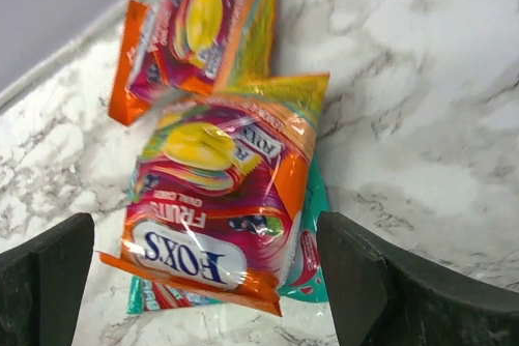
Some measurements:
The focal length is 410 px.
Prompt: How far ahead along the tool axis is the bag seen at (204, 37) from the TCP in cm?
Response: approximately 20.5cm

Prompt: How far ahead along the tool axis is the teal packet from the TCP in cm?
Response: approximately 2.2cm

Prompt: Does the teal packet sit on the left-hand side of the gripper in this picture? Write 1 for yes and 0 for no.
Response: 0

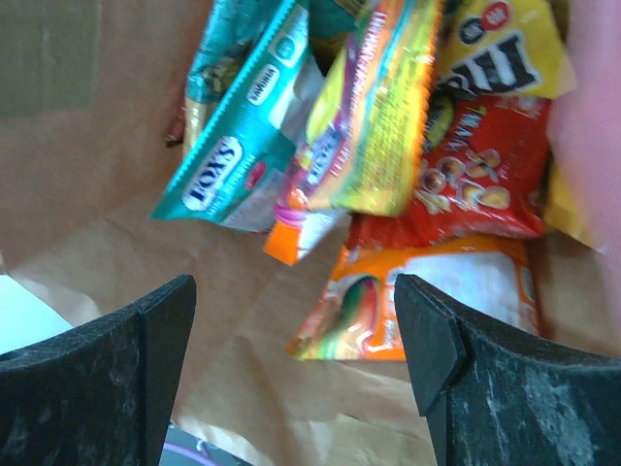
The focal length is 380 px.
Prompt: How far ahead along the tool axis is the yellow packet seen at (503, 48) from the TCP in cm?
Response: approximately 8.6cm

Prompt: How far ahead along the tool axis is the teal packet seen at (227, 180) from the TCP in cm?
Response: approximately 7.7cm

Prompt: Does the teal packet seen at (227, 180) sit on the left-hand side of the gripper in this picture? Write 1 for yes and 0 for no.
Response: 1

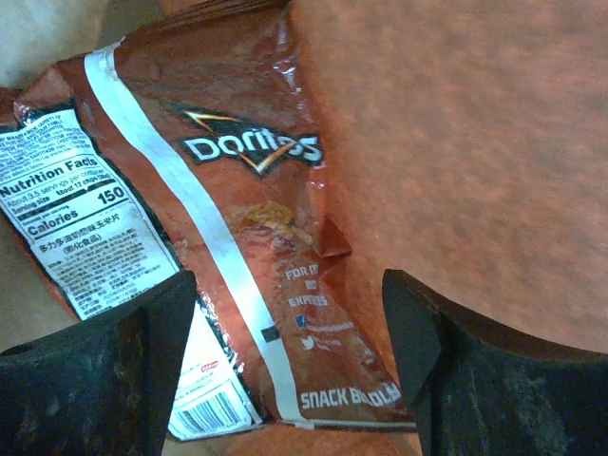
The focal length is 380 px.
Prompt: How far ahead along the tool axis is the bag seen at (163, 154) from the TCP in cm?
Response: approximately 5.7cm

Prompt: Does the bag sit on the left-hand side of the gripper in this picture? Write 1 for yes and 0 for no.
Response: 1

